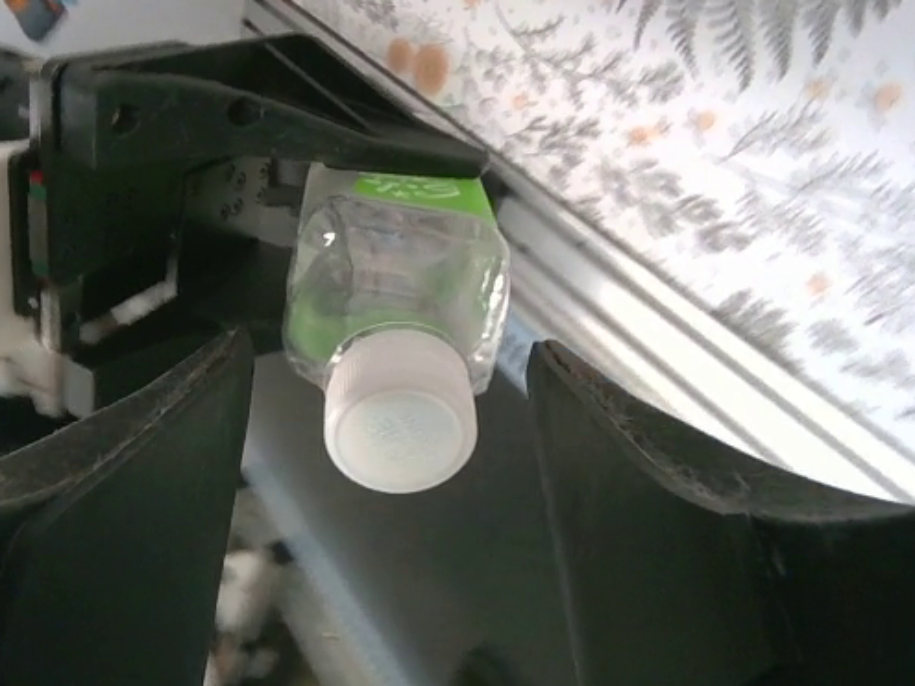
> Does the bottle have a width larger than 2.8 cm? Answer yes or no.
yes
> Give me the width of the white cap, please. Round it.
3 cm
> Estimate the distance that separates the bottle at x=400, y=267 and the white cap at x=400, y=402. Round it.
4 cm
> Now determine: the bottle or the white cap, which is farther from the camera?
the bottle
